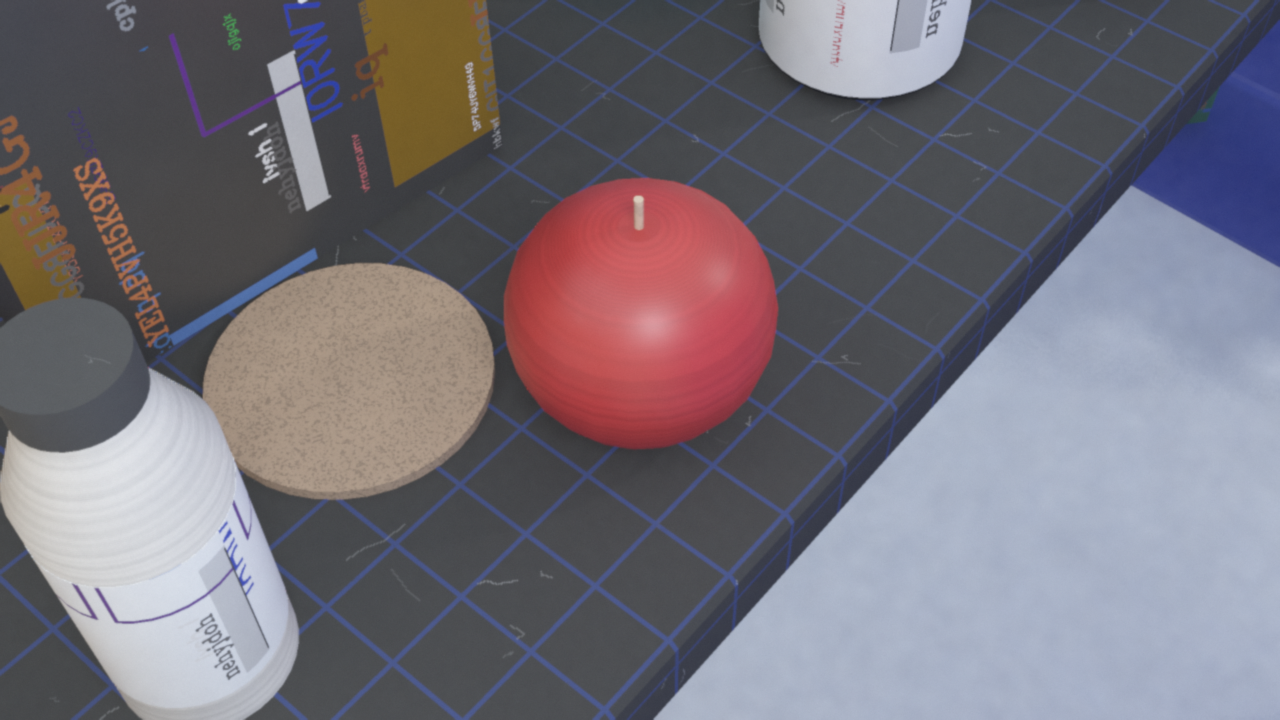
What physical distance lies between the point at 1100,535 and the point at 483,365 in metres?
1.124

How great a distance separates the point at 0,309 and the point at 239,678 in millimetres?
161

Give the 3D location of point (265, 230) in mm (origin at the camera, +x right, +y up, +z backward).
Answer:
(-115, 40, -459)

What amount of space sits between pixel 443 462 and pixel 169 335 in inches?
3.85

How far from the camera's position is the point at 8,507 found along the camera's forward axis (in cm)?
31.9

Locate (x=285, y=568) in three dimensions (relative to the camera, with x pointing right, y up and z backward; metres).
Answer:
(-0.098, -0.058, -0.413)

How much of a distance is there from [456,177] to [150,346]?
11.7 centimetres

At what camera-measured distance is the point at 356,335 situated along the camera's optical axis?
459mm

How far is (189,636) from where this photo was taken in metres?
0.347

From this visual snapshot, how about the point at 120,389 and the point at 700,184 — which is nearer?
the point at 120,389

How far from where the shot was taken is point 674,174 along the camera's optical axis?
19.94 inches

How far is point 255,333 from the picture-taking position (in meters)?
0.460

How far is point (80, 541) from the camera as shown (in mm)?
312

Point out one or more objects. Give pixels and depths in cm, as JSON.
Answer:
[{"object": "bottle", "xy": [139, 518], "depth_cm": 31.3}]

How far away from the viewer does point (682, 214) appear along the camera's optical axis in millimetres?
399

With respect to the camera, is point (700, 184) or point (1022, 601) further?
point (1022, 601)

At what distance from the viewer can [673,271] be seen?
0.387 m

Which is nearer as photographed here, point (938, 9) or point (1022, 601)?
point (938, 9)
